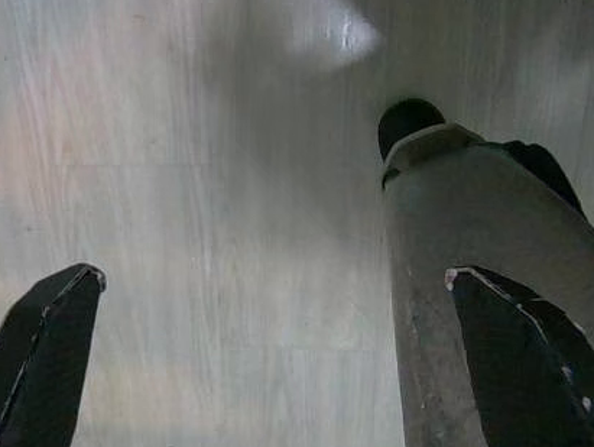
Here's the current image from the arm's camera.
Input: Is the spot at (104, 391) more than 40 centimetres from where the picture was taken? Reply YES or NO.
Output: YES
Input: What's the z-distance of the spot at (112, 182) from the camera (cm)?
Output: 66.3
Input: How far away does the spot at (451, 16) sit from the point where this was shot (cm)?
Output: 58.8
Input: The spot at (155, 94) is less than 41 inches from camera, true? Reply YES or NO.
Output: YES
